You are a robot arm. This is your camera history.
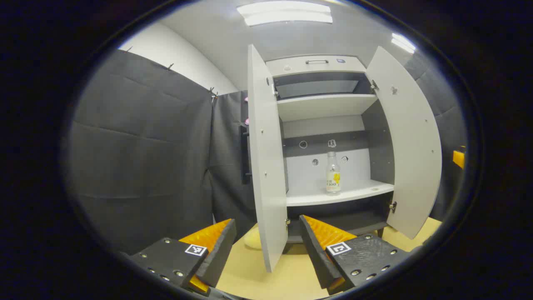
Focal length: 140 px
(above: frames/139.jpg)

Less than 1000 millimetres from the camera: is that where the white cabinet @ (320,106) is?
yes

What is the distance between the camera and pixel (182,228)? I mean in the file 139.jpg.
655 millimetres

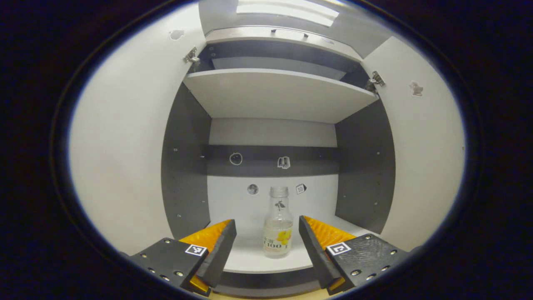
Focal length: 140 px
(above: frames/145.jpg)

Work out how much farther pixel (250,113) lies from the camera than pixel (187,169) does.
143 millimetres

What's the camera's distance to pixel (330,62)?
315 millimetres

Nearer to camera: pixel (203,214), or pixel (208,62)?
pixel (208,62)

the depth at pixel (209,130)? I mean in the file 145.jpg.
467 millimetres

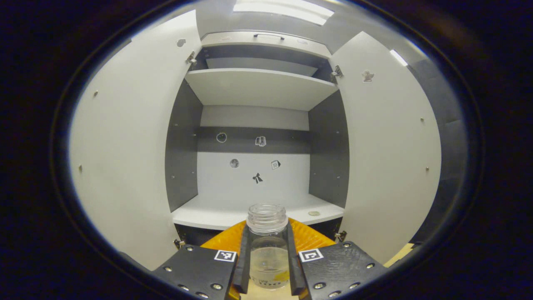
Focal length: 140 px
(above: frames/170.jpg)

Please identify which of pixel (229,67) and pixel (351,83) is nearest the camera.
pixel (351,83)

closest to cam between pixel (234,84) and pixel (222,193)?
pixel (234,84)

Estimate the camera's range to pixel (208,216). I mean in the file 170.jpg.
305 millimetres

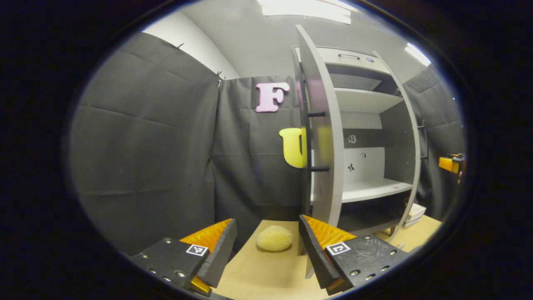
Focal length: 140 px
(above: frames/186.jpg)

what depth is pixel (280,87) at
1013 millimetres

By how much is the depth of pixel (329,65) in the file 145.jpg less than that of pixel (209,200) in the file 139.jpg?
655 millimetres

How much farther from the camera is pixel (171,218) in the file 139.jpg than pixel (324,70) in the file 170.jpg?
192 millimetres

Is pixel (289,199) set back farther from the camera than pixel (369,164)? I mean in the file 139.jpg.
no

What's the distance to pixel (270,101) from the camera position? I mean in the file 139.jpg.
410 millimetres

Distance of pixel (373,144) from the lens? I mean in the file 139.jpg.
560 millimetres

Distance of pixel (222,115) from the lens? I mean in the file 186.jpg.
1039 millimetres

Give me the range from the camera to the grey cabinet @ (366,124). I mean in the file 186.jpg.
623 millimetres

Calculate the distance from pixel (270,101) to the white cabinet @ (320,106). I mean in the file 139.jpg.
315 millimetres

